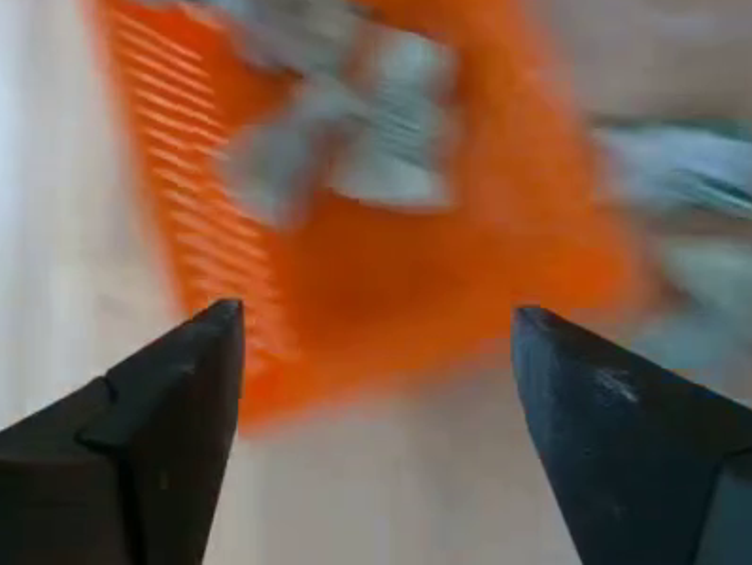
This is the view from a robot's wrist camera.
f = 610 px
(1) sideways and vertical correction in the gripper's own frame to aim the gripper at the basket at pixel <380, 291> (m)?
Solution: right by 0.005, down by 0.034
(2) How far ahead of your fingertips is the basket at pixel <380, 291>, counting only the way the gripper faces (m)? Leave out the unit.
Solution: 0.090
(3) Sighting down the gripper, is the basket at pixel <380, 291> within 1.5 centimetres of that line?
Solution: No.
